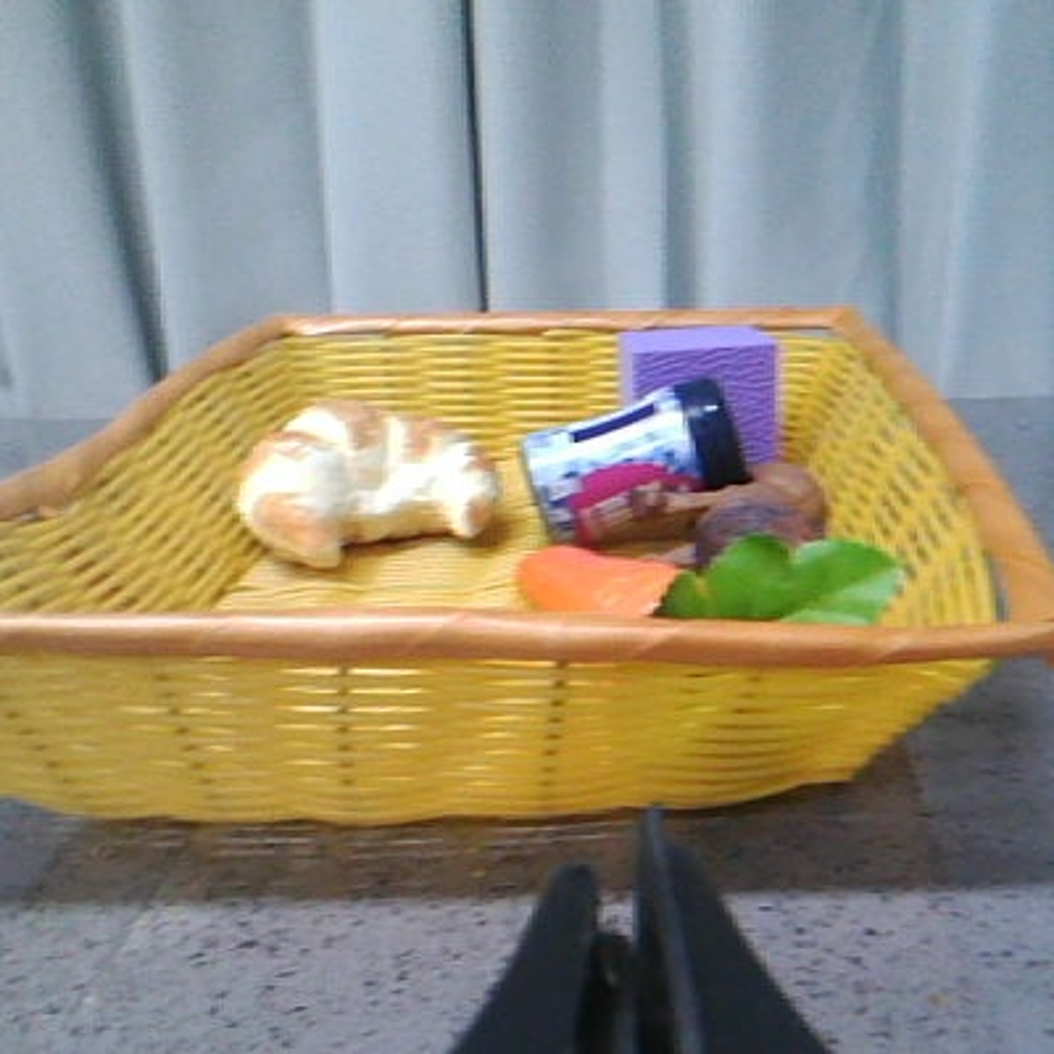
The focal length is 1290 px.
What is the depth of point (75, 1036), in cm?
26.0
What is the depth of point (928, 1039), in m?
0.250
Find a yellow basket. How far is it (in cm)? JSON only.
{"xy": [430, 696], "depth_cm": 27.2}
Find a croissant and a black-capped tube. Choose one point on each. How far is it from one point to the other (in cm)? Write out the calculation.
Croissant: pixel (367, 480), depth ~ 49.3 cm
Black-capped tube: pixel (631, 457), depth ~ 46.9 cm
Offset in the image plane ~ 10.0 cm
Depth offset = 49.3 - 46.9 = 2.4 cm
Distance = sqrt(offset in the image plane**2 + depth offset**2) = sqrt(10.0**2 + 2.4**2) = 10.3 cm
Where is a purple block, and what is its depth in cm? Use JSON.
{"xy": [752, 375], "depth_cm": 51.7}
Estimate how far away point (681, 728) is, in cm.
28.2
